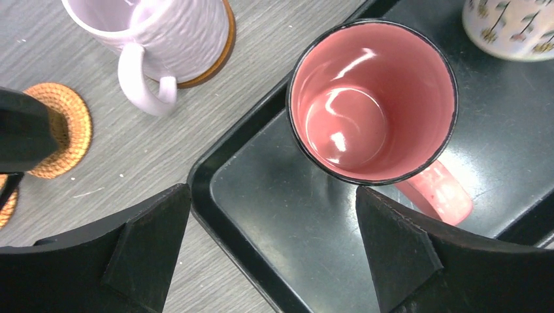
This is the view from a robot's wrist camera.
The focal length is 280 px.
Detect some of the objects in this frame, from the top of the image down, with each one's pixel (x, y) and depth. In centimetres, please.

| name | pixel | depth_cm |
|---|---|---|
| white patterned cup | [510, 30] | 18.9 |
| white patterned cup | [161, 45] | 20.2 |
| brown wooden coaster | [225, 56] | 26.4 |
| woven coaster | [70, 122] | 28.6 |
| black mug | [27, 139] | 23.5 |
| black tray | [291, 226] | 26.4 |

